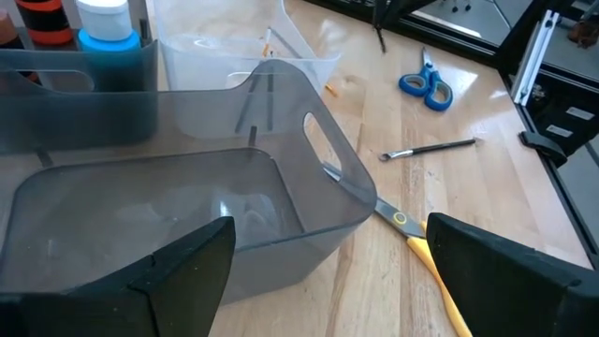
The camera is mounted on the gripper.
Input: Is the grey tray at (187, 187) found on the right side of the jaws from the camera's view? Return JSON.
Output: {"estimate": false}
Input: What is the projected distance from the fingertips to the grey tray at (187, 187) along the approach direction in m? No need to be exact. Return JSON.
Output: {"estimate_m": 0.12}
